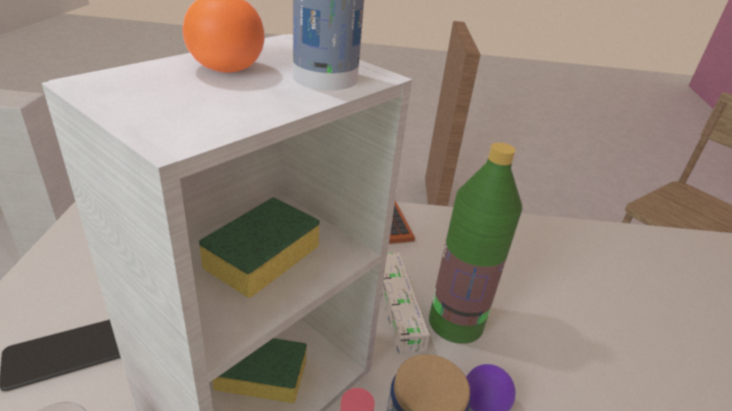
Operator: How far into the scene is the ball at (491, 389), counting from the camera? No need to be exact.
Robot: ~62 cm
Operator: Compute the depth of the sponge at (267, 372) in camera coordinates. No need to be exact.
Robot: ~63 cm
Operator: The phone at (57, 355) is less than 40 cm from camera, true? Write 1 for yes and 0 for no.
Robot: 0
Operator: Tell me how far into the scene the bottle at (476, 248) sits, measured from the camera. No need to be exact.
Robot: ~65 cm
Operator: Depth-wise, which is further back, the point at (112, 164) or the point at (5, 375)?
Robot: the point at (5, 375)
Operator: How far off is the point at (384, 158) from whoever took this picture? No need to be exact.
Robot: ~51 cm
